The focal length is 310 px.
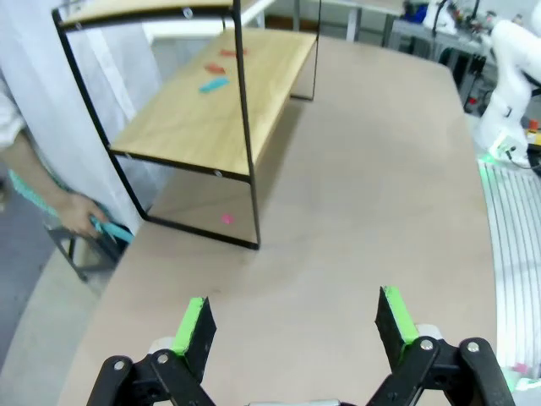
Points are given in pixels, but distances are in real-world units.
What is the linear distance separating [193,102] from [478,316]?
52.5 cm

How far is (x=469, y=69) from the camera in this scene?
155.7 centimetres

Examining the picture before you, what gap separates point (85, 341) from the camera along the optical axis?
1.184 ft

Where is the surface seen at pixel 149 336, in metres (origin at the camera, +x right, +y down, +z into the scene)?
(-0.170, 0.175, 0.372)

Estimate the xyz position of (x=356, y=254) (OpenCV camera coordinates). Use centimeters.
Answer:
(12.3, 6.8, 44.3)

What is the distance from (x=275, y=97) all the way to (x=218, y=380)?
38.2 cm

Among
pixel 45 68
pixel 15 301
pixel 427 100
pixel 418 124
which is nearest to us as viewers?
pixel 45 68

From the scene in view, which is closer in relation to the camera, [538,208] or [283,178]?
[283,178]

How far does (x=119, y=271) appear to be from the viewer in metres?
0.43

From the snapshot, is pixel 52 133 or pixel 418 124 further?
pixel 418 124

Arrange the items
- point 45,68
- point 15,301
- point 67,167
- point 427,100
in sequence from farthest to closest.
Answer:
point 15,301 > point 427,100 > point 67,167 > point 45,68

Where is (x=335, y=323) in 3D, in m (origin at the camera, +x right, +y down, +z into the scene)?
(0.082, 0.152, 0.382)

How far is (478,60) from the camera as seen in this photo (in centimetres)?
147.2

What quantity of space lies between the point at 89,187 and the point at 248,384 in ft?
1.64

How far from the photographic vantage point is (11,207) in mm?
1541

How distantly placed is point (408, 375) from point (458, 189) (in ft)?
1.80

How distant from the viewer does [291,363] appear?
352 millimetres

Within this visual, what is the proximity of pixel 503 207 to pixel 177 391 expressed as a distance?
2.875 ft

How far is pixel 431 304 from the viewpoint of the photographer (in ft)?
1.28

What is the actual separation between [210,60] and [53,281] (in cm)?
146.2

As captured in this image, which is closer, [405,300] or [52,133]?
[405,300]

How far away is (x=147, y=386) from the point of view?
88 mm

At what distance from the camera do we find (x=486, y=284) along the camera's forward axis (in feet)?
1.31
